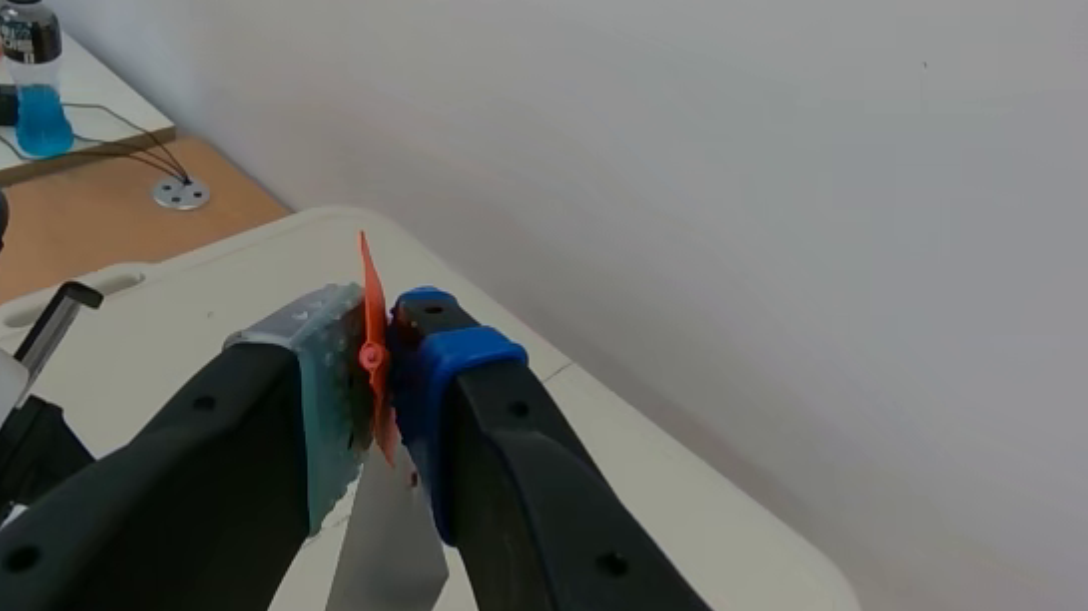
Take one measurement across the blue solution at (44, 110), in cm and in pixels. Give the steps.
Actual size: about 9.3 cm
Edge pixels: (44, 84), (44, 156)
Size in pixels = 156 - 84 = 72 px
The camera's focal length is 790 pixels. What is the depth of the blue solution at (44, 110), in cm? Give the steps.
Distance from the camera = focal length * actual size / size in pixels = 790 * 9.3 / 72 = 102.0 cm
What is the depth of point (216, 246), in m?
0.642
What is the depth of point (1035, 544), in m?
0.570
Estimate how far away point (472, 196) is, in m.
0.830
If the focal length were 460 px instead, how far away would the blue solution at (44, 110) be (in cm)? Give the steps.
Distance from the camera = focal length * actual size / size in pixels = 460 * 9.3 / 72 = 59.4 cm
